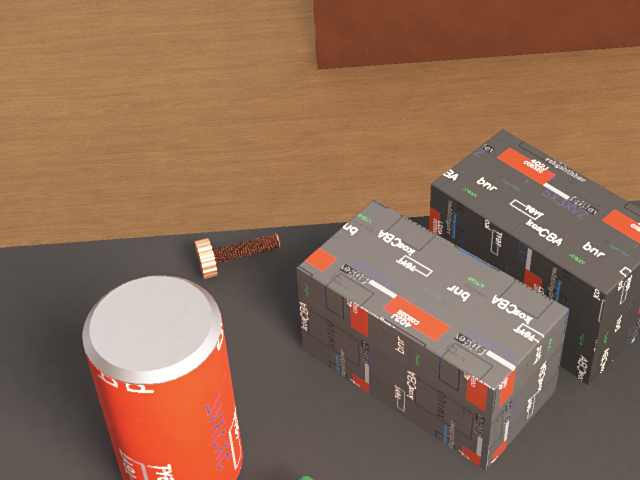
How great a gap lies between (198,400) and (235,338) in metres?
0.146

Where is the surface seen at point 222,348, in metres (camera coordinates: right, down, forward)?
(-0.047, 0.052, 0.578)

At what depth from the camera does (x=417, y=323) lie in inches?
24.65

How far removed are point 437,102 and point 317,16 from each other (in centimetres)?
27.5

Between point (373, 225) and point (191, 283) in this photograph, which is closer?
point (191, 283)

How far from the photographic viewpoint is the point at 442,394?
632 millimetres

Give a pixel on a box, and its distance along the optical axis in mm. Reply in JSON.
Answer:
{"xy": [431, 331], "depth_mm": 622}

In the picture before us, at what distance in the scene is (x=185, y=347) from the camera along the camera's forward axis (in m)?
0.560

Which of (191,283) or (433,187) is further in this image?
(433,187)

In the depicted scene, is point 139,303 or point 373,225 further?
point 373,225

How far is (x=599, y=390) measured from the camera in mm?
682

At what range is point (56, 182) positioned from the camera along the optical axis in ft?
7.086

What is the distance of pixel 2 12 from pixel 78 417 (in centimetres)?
199.2

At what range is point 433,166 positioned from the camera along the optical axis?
7.048 feet

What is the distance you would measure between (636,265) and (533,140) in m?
1.571

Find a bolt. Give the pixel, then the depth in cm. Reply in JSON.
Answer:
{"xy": [230, 252], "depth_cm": 74.7}

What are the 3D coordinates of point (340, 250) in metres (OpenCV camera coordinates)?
(0.011, 0.006, 0.663)

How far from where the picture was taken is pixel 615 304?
2.120 ft

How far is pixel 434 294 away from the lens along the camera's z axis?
639 mm
